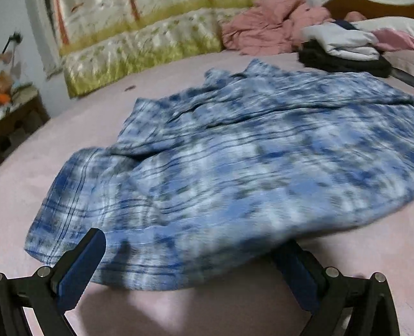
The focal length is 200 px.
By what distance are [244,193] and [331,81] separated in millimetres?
313

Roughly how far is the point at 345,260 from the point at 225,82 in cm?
42.7

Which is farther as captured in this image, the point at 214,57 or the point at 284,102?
the point at 214,57

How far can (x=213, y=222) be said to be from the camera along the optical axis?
0.114 m

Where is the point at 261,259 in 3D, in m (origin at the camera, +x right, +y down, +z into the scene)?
(0.034, 0.055, 0.107)

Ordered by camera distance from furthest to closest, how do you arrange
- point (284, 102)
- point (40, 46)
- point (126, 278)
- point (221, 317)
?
point (40, 46), point (284, 102), point (126, 278), point (221, 317)

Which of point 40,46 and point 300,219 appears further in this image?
point 40,46

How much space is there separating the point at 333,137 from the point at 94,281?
0.222m

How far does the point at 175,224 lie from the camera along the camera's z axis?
0.404ft

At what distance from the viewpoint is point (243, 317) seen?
8.0 cm

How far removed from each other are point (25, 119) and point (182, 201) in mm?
1939

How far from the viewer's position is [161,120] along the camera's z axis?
1.023 ft

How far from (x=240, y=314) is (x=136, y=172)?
15.9cm

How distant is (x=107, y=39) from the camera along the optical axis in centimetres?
101.3

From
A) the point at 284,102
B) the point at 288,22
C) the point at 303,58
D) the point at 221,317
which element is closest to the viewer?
the point at 221,317

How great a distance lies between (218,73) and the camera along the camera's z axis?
449 mm

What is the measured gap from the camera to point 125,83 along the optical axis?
945 millimetres

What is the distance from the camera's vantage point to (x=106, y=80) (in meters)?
1.160

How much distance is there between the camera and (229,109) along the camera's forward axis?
0.269 metres

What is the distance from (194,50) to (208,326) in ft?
4.625

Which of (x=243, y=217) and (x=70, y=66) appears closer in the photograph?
(x=243, y=217)

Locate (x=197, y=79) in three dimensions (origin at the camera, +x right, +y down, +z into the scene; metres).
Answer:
(-0.027, -0.288, 0.594)

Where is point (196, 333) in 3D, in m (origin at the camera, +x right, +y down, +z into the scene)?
(-0.003, 0.084, 0.074)
